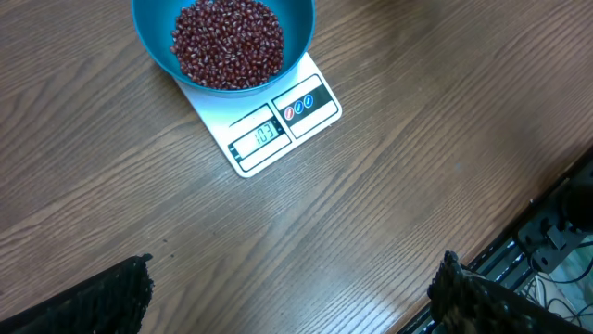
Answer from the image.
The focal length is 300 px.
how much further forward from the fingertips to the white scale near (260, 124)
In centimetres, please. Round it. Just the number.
27
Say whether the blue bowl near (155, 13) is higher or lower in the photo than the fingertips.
higher
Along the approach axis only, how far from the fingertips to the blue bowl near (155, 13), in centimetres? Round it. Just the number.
26
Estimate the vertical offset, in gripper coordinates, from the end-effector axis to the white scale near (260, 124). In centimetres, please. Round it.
down by 4
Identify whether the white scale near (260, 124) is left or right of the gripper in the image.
left
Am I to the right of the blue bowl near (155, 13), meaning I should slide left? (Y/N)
Y
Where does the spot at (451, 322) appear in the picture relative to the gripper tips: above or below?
below
